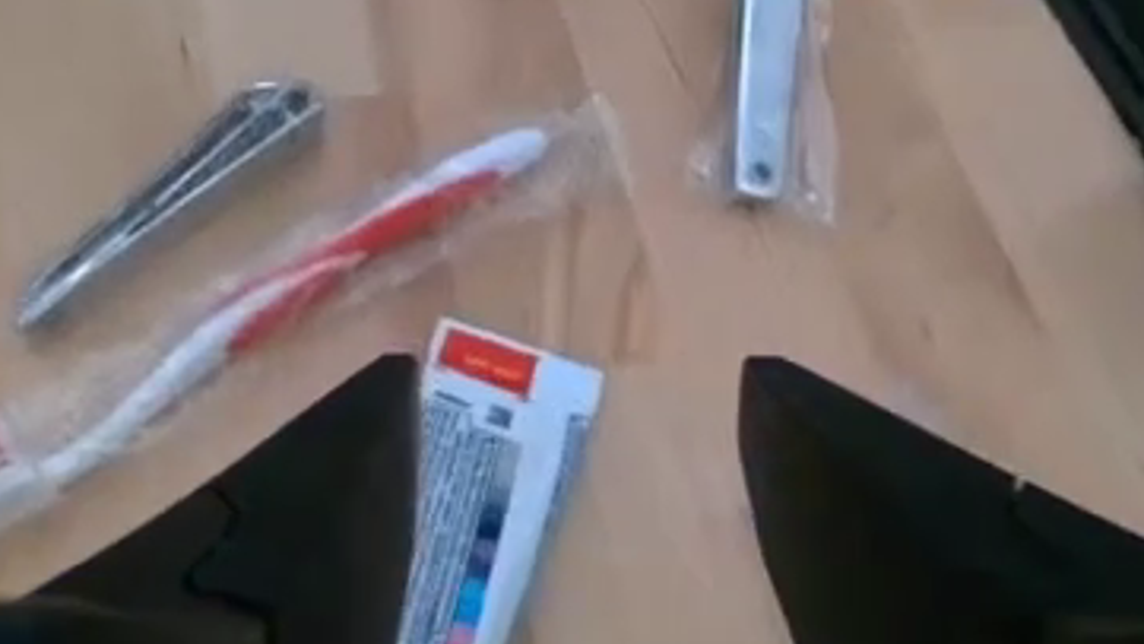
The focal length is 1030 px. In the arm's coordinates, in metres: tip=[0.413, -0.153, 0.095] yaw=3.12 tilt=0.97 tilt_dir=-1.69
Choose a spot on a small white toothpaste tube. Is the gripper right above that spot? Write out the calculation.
Small white toothpaste tube: pixel (508, 398)
Going straight down, the gripper lands at: (490, 618)
Error right in the picture: about 0.005 m
Error up in the picture: about 0.046 m
Picture right, in the arm's axes = (cos(yaw), sin(yaw)) = (cos(3.12), sin(3.12)) = (-1.000, 0.022)
Picture up, in the arm's axes = (-sin(yaw), cos(yaw)) = (-0.022, -1.000)
Move = error right * picture right + error up * picture up = 0.005 * (-1.000, 0.022) + 0.046 * (-0.022, -1.000) = (-0.006, -0.046) m
Target = tip + move = (0.413, -0.153) + (-0.006, -0.046) = (0.407, -0.199) m
Distance to move = sqrt((-0.006)^2 + (-0.046)^2) = 0.046 m
Lined up (within 0.02 m)? 0.046 >= 0.02, so no
